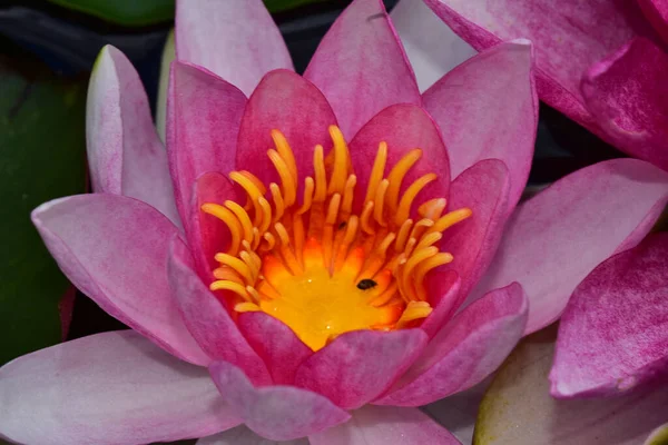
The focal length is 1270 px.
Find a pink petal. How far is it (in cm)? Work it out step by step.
Pixel: (124, 136)
Endpoints: (101, 51), (175, 223)
Size in pixels = sqrt((175 - 101)**2 + (223 - 51)**2) = 187 px
Real size ~ 2.9 cm
Depth = focal length * real size / size in pixels = 1270 * 2.9 / 187 = 19.7 cm
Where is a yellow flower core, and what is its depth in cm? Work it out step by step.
Pixel: (333, 244)
Endpoints: (217, 255), (469, 215)
Size in pixels = sqrt((469 - 217)**2 + (255 - 215)**2) = 255 px
Real size ~ 4.0 cm
Depth = focal length * real size / size in pixels = 1270 * 4.0 / 255 = 19.9 cm
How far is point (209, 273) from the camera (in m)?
0.18
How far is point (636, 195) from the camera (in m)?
0.18
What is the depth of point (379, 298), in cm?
20.0
